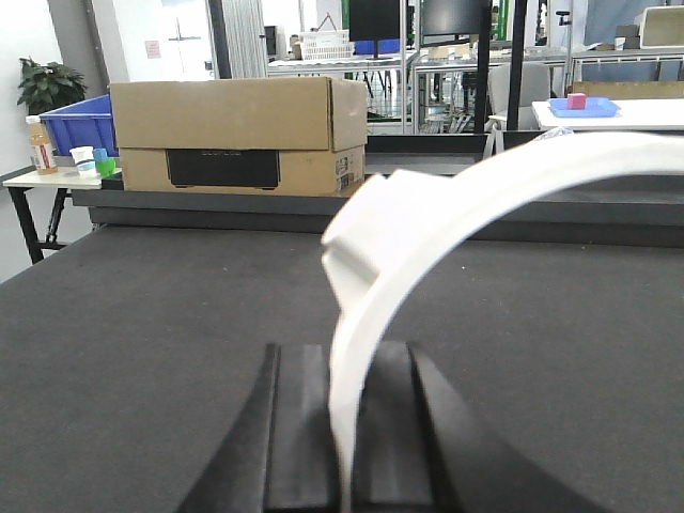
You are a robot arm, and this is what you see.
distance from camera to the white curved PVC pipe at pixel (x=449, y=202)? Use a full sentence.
The distance between the lens and the white curved PVC pipe at pixel (x=449, y=202) is 8.9 centimetres.
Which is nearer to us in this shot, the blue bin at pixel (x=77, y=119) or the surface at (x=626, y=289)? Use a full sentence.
Of the blue bin at pixel (x=77, y=119) and the surface at (x=626, y=289), the one in front from the camera's view is the surface at (x=626, y=289).
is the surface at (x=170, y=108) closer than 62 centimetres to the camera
Nope
